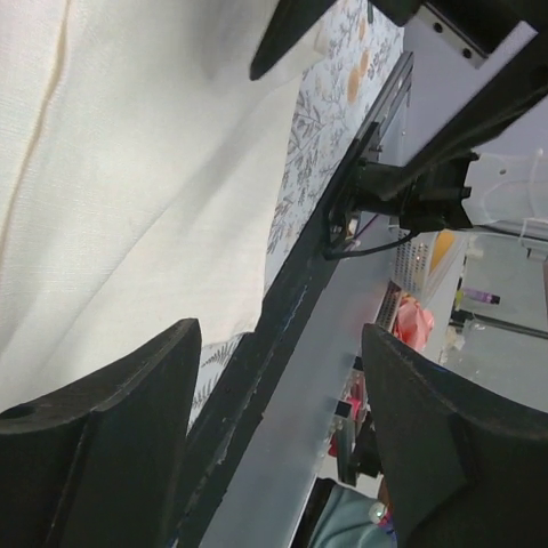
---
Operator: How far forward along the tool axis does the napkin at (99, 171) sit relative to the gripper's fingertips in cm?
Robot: roughly 7.3 centimeters
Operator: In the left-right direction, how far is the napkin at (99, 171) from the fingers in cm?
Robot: 7.7 centimeters left
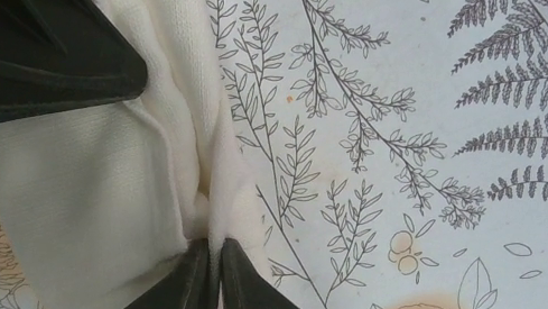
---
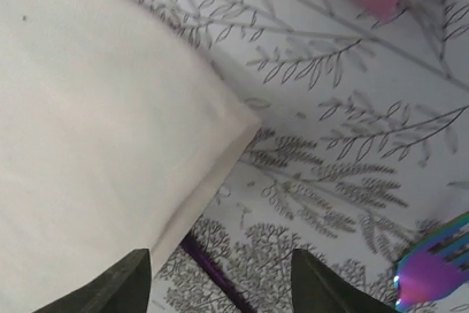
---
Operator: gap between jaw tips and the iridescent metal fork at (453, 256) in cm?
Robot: roughly 8.5 centimeters
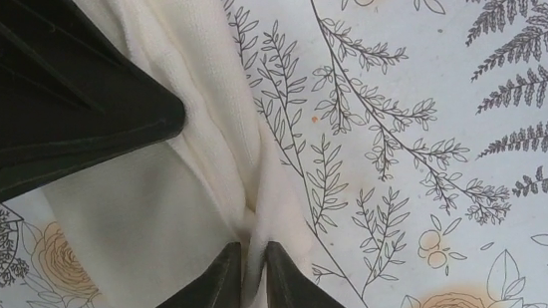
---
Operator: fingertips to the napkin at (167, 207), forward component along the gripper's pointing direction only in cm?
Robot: roughly 1.2 centimeters
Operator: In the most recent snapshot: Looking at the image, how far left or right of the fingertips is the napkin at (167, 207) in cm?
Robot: 3.2 centimeters left
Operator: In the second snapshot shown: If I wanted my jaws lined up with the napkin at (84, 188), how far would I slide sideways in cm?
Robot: 4.2 centimeters left
